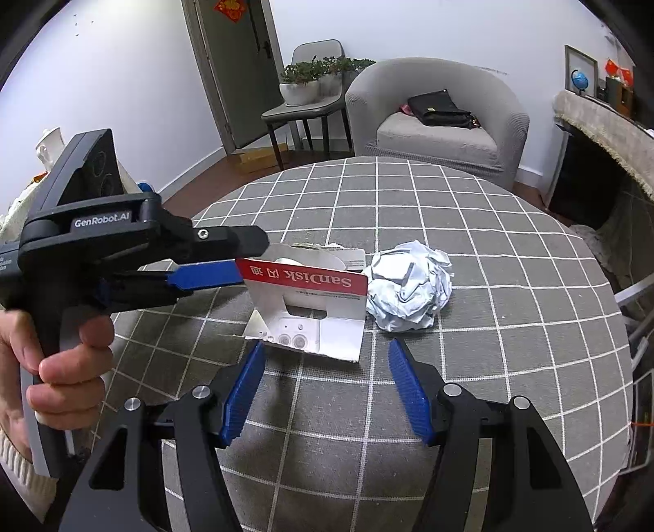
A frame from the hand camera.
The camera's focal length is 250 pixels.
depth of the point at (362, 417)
0.114 metres
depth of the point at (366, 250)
0.192 metres
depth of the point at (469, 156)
0.735 metres
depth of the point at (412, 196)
0.233 metres
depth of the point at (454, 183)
0.241 metres
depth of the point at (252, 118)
2.130 metres
